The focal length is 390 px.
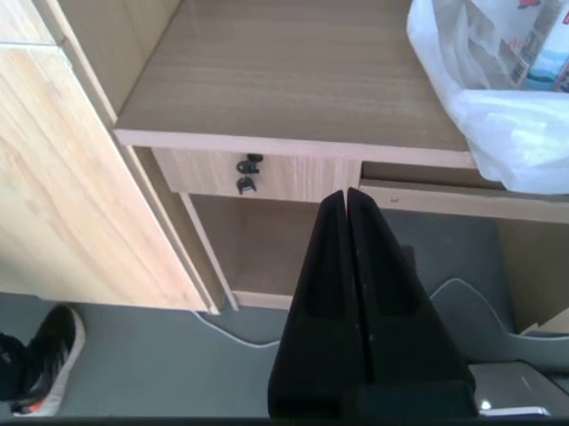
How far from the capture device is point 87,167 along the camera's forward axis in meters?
0.585

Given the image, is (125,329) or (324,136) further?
(125,329)

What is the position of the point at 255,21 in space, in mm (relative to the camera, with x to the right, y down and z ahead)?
(-47, -313, 646)

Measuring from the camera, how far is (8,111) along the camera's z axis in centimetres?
51.2

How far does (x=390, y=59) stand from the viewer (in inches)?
22.76

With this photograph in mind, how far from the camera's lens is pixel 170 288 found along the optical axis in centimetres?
91.6

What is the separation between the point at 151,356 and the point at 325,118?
86.3 cm

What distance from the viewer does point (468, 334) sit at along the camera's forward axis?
1.032m

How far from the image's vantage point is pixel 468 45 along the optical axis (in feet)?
1.894

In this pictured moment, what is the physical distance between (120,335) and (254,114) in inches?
33.97

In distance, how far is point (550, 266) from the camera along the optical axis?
89.5 centimetres

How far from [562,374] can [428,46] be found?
0.936 m

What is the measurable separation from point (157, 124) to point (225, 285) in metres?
0.544

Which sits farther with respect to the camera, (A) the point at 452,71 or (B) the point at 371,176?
(B) the point at 371,176

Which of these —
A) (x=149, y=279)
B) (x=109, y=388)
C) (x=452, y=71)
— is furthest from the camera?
(x=109, y=388)

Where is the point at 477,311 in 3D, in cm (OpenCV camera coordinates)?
(54.1, 27.8, 106.4)

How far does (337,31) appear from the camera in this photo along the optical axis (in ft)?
2.050

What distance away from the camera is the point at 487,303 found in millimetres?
1076

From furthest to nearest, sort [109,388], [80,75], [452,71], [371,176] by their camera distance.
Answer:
[109,388], [371,176], [452,71], [80,75]

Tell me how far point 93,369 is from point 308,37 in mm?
985

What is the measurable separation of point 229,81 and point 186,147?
4.68 inches

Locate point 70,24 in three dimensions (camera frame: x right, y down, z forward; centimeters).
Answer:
(-22.4, -19.8, 42.3)

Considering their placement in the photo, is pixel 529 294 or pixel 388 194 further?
pixel 529 294
